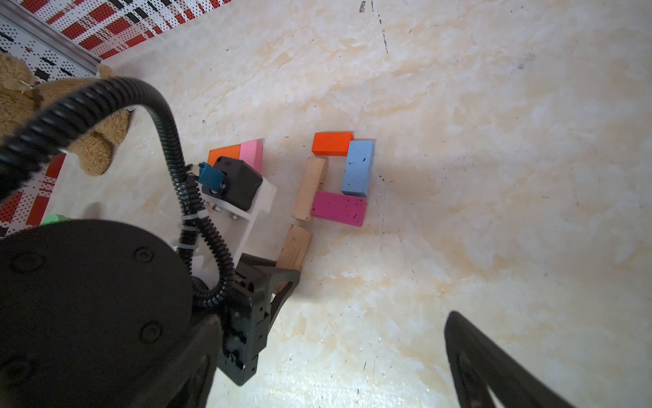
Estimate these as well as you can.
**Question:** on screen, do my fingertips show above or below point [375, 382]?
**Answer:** Above.

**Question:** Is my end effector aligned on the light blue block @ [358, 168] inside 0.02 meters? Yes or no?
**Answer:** No.

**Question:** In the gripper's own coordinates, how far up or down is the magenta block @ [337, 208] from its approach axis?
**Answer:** Down 0.036 meters.

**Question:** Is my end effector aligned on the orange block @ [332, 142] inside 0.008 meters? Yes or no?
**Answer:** No.

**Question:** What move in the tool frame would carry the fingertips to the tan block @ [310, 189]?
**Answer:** Left 0.023 meters, down 0.026 meters and forward 0.193 meters.

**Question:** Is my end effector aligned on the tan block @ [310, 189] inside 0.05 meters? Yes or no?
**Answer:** Yes.

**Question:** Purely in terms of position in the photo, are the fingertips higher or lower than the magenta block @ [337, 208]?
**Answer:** Lower.

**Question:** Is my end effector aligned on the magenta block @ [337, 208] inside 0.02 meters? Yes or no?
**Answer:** No.

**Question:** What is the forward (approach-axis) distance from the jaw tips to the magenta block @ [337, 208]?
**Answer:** Approximately 0.166 meters.

